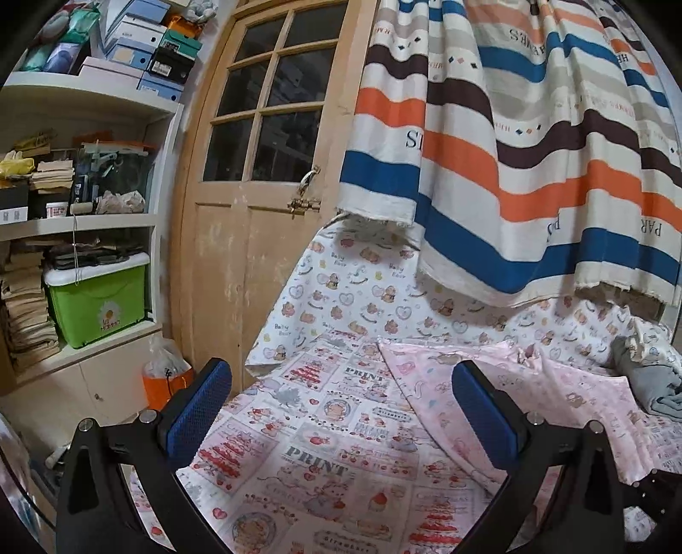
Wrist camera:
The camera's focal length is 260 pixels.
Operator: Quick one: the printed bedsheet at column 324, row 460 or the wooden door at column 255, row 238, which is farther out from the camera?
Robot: The wooden door.
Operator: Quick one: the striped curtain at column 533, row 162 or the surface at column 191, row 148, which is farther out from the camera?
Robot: The surface at column 191, row 148.
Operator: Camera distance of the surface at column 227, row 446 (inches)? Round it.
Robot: 7in.
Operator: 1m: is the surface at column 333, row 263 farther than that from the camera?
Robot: No.
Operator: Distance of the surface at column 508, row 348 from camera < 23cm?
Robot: No.
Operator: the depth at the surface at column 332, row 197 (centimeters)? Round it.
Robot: 68cm.
